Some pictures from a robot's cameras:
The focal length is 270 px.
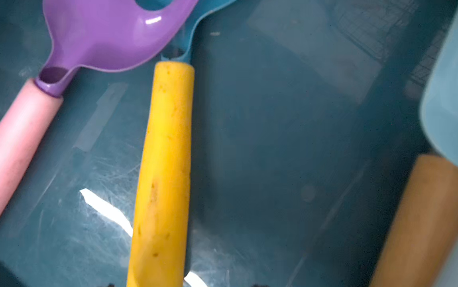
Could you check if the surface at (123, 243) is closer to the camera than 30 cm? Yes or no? Yes.
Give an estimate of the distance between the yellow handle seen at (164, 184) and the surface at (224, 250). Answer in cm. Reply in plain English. Straight line: 4.8 cm.
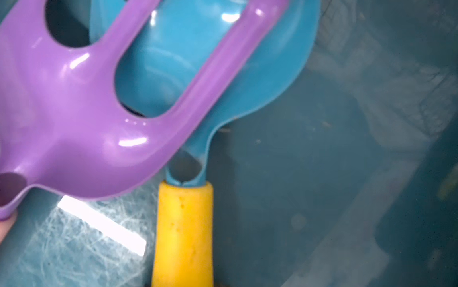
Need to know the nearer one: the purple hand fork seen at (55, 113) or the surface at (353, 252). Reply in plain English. Closer: the purple hand fork seen at (55, 113)
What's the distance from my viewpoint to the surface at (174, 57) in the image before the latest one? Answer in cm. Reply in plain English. Depth: 11.8 cm.
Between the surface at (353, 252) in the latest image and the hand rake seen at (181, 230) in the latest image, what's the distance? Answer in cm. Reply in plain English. It comes to 6.2 cm.
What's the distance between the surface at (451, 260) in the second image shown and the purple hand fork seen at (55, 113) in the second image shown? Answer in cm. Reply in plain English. They're about 13.6 cm apart.
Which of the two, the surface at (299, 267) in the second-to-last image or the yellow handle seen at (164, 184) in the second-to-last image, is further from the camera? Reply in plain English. The surface at (299, 267) in the second-to-last image, I'd say.
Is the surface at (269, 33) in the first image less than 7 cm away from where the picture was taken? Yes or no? No.
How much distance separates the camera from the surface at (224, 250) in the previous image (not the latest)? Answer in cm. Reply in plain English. Roughly 12.9 cm from the viewpoint.
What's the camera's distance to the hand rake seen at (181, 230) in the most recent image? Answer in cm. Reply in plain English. About 7.7 cm.
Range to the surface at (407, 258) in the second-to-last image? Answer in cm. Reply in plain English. About 11.7 cm from the camera.
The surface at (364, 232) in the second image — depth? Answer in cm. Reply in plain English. It's roughly 10.1 cm from the lens.
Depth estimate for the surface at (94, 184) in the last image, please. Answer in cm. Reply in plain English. The surface at (94, 184) in the last image sits about 7.5 cm away.
